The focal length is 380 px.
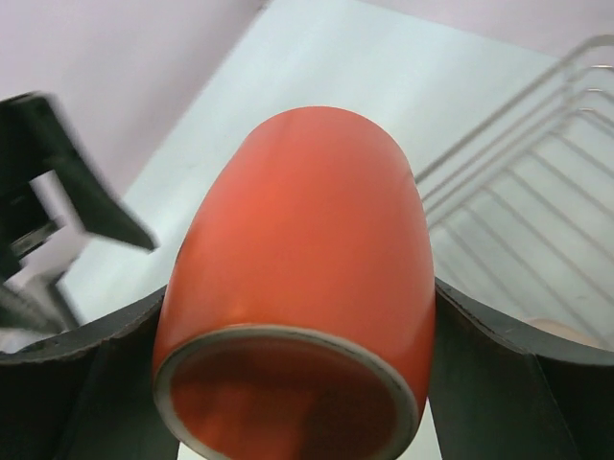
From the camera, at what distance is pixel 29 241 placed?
26.5cm

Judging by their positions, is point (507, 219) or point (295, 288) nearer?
point (295, 288)

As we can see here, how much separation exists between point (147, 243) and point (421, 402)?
0.226m

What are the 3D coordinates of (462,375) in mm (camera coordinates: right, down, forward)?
(39, 37, 96)

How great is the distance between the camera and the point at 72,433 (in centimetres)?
6.7

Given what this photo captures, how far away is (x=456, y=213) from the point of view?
43.1 cm

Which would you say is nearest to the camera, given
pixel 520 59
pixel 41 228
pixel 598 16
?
pixel 41 228

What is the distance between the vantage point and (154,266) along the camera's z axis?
0.604 meters

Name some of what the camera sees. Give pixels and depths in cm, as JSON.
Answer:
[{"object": "orange mug", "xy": [297, 258], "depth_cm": 8.8}]

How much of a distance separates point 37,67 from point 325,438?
2.223 ft

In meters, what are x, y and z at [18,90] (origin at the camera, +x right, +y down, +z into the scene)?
(-0.432, -0.210, 0.548)

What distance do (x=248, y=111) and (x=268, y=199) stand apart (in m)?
0.569

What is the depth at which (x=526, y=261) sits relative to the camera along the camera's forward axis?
386mm

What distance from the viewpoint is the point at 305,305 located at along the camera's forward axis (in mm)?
81

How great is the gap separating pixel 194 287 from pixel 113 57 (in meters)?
0.670

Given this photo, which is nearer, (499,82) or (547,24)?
(547,24)

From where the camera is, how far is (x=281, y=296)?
8.2 cm

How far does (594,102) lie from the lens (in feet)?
1.326
